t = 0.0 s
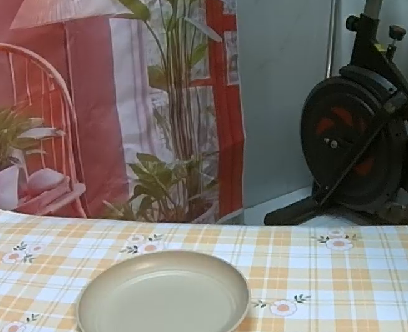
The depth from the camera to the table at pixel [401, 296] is 508 millimeters.
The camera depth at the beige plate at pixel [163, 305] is 528 millimeters.
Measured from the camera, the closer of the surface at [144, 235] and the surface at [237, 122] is the surface at [144, 235].
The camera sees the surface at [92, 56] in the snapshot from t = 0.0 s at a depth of 952 millimeters.
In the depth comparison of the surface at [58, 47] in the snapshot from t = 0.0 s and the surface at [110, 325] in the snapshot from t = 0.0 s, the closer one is the surface at [110, 325] in the snapshot from t = 0.0 s.
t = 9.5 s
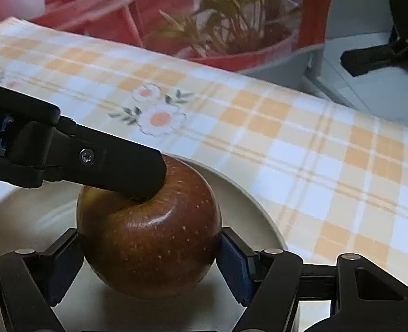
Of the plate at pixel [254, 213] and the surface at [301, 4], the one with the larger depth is the surface at [301, 4].
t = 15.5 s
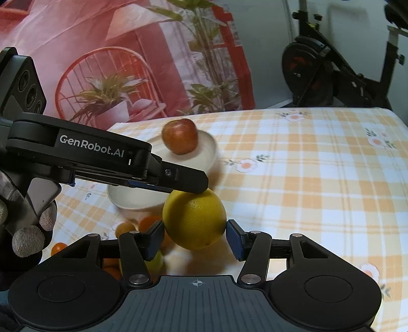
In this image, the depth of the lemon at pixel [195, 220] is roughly 129 millimeters.
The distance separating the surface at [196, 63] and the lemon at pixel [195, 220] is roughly 822 millimeters.
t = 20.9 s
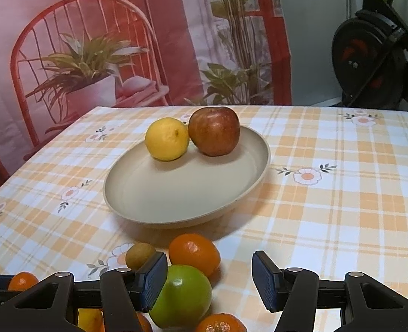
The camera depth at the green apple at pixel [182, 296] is 167 millimeters.
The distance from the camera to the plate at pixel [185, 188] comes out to 319 millimeters.
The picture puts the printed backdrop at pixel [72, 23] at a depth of 600 millimeters.
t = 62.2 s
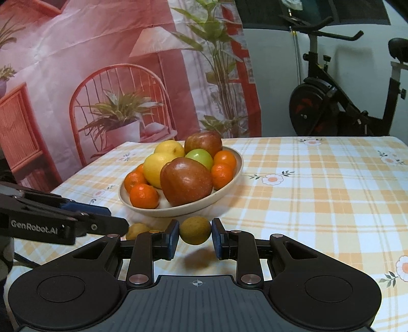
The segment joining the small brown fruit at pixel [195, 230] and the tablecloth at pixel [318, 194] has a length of 170 millimeters.
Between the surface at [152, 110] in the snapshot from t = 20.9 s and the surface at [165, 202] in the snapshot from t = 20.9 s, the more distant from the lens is the surface at [152, 110] in the snapshot from t = 20.9 s.
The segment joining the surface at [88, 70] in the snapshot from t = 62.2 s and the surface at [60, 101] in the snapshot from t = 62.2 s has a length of 159 millimeters.
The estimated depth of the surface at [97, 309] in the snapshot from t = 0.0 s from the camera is 519 millimeters.
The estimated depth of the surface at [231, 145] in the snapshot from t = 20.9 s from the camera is 340 millimeters.
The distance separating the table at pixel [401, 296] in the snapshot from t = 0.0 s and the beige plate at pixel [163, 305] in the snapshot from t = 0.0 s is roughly 286 millimeters.
